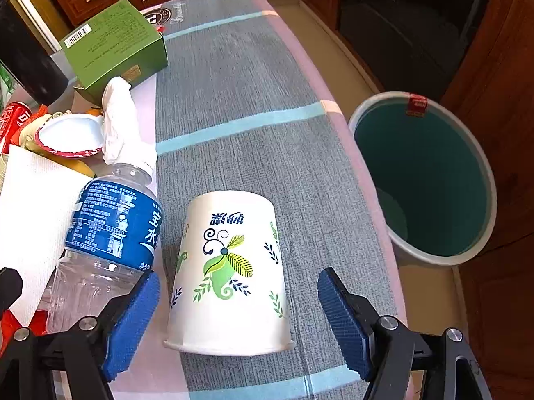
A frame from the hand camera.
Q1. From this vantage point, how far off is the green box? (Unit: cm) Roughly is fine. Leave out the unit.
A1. 20

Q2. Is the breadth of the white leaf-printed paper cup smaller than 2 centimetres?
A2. Nope

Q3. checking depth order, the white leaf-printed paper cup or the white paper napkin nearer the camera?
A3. white leaf-printed paper cup

